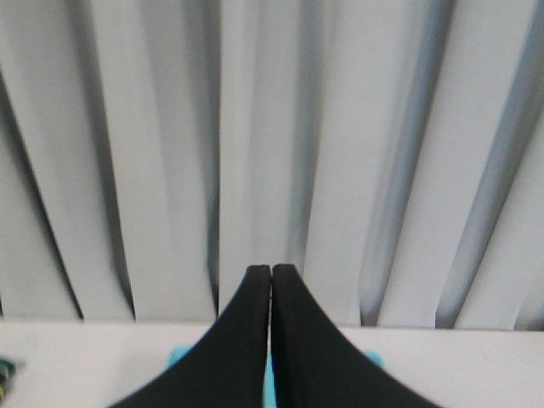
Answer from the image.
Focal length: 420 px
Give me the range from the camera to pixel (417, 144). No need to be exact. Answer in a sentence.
The range from the camera to pixel (417, 144) is 493 mm.
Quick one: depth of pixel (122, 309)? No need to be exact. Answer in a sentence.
Seen from the camera, pixel (122, 309) lies at a depth of 632 mm.
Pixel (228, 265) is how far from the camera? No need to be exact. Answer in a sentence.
From where the picture was taken, pixel (228, 265) is about 570 mm away.
